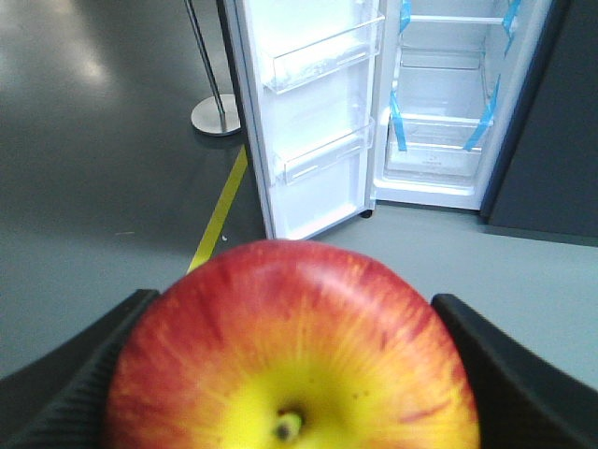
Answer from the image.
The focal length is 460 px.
The distance from the camera to the apple seen at (293, 356) is 8.3cm.
From the viewpoint of this photo, the spot at pixel (577, 142) is 117.9cm away.
The camera is separated from the spot at pixel (367, 199) by 150.6cm.
The spot at pixel (525, 48) lies at roughly 111.3cm from the camera.
The spot at pixel (13, 226) lies at roughly 168.9cm from the camera.
The camera is separated from the spot at pixel (406, 409) by 7.9cm.
